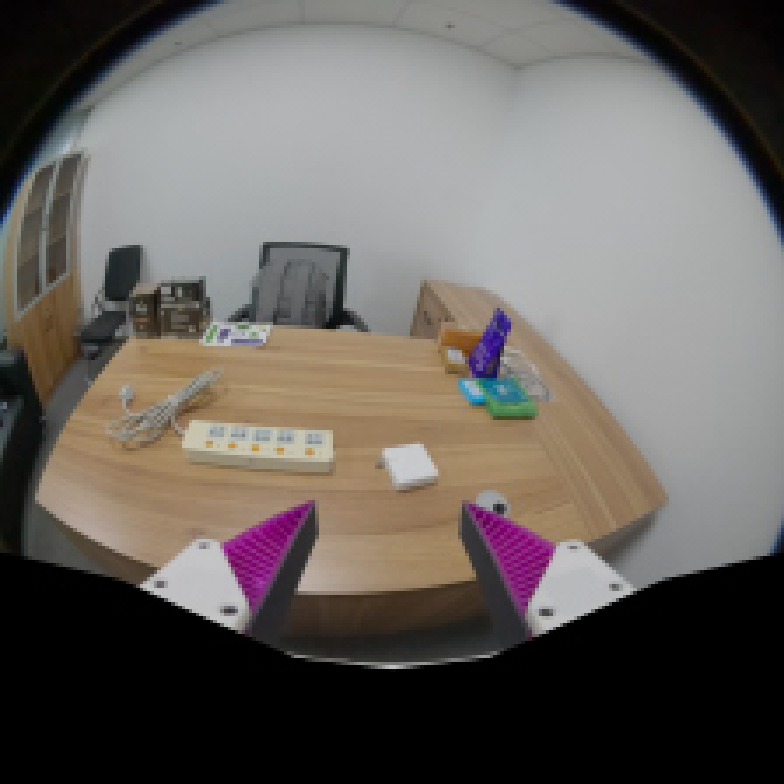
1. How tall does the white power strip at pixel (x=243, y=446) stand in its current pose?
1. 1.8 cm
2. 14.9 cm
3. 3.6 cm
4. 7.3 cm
3
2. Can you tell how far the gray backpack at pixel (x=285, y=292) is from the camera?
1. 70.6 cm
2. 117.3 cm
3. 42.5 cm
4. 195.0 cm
2
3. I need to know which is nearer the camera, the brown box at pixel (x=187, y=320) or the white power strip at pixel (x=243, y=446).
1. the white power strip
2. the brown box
1
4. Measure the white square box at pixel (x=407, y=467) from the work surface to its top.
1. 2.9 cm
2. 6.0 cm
1
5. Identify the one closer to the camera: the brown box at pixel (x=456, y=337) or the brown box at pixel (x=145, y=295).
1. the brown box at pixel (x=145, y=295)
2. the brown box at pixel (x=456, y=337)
1
